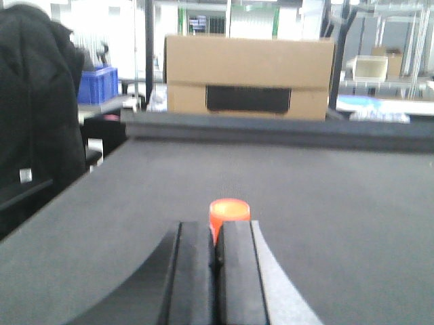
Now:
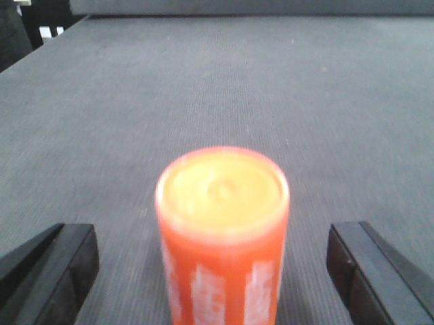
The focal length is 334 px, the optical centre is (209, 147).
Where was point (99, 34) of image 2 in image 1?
[149, 152]
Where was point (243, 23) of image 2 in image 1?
[240, 148]
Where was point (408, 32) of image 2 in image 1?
[350, 159]
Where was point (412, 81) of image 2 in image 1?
[340, 189]
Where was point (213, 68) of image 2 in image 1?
[221, 175]
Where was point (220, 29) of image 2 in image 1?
[225, 151]
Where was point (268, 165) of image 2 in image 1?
[244, 208]
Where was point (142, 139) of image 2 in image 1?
[184, 209]
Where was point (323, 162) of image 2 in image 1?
[277, 224]
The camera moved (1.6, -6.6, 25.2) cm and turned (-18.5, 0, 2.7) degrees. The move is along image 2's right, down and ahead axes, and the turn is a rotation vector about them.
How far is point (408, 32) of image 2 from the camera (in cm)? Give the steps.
Same point in image 1: (350, 159)
Lens distortion: small
Corrected for the turn = (350, 159) rotated by (18.5, 0, -2.7) degrees = (354, 41)
Disparity in x = 354 - 408 = -54 px
Pixels from centre = 354 - 209 = 145 px
Depth = (focal length × move right - pixels from centre × move ahead) / disparity = (334 × 1.6 - 145 × 25.2) / (-54) = (534.4 - 3654) / (-54) = -3119.6 / (-54) = 57.8 cm
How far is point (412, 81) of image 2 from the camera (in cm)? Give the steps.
Same point in image 1: (340, 189)
Lens distortion: small
Corrected for the turn = (340, 189) rotated by (18.5, 0, -2.7) degrees = (341, 74)
Disparity in x = 341 - 412 = -71 px
Pixels from centre = 341 - 209 = 132 px
Depth = (focal length × move right - pixels from centre × move ahead) / disparity = (334 × 1.6 - 132 × 25.2) / (-71) = (534.4 - 3326.4) / (-71) = -2792 / (-71) = 39.3 cm
